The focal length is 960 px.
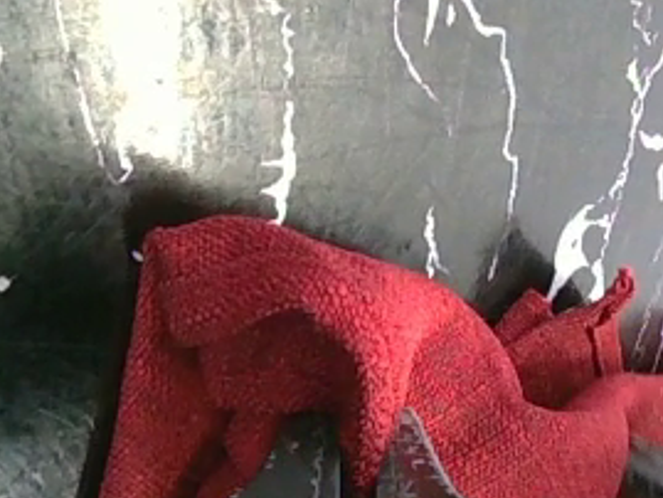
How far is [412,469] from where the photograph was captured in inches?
4.47

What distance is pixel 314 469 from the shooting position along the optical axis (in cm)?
11.0

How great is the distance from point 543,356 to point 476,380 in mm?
41

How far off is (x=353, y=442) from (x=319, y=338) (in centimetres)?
1.4

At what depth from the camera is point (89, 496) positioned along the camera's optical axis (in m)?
0.14

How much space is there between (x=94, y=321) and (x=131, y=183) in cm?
1.9

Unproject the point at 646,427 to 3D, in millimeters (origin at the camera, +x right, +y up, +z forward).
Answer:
(74, -42, 220)

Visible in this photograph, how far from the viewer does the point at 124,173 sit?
120mm

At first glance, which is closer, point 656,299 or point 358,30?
point 358,30

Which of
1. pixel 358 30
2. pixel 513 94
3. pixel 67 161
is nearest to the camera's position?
pixel 67 161

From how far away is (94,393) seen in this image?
130 mm

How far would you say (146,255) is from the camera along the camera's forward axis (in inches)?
4.95

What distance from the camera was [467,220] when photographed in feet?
0.57

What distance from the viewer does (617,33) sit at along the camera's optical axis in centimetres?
18.6

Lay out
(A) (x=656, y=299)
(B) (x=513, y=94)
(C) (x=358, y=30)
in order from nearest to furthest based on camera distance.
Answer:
(C) (x=358, y=30), (B) (x=513, y=94), (A) (x=656, y=299)

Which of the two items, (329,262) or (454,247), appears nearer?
(329,262)

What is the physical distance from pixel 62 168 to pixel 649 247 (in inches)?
6.38

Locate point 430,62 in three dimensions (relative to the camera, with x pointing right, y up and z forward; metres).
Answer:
(0.016, 0.029, 0.151)

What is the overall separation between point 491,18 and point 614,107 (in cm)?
5.0

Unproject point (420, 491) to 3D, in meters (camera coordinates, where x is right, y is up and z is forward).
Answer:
(0.010, -0.027, 0.106)

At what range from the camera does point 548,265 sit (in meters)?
0.20

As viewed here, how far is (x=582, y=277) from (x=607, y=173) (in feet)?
0.08

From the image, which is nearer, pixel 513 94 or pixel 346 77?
pixel 346 77
